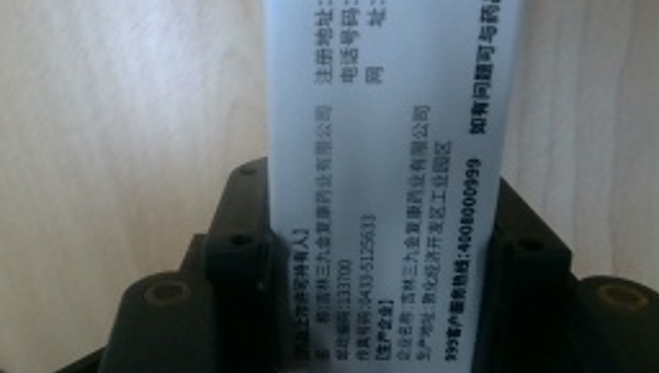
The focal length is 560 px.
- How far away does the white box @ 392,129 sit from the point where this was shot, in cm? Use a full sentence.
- The picture puts the white box @ 392,129 at a depth of 7.1 cm.
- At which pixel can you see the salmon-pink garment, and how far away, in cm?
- I don't see the salmon-pink garment anywhere in the frame.
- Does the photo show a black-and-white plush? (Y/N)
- N
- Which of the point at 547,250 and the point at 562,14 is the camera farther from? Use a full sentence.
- Of the point at 547,250 and the point at 562,14, the one with the larger depth is the point at 562,14.
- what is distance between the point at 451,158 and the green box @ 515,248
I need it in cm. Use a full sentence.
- This photo doesn't show any green box.
